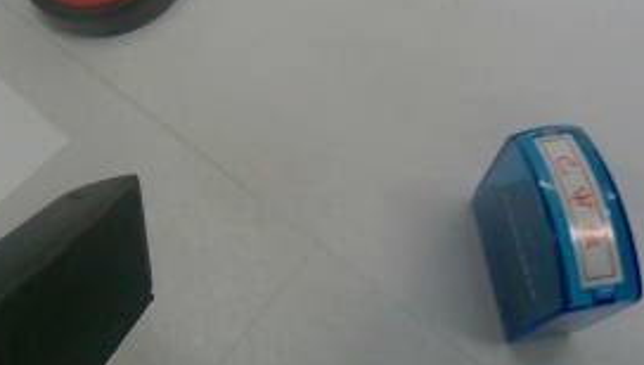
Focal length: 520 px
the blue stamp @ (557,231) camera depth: 4.6in.
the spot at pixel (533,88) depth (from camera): 7.7in.
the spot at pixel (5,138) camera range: 8.2in.
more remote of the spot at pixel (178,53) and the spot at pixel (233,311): The spot at pixel (178,53).
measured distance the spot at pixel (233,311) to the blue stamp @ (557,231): 4.2in.
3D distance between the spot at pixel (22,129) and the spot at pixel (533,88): 8.0in.
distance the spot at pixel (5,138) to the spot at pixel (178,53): 2.9in.
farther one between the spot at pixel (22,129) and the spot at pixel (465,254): The spot at pixel (22,129).
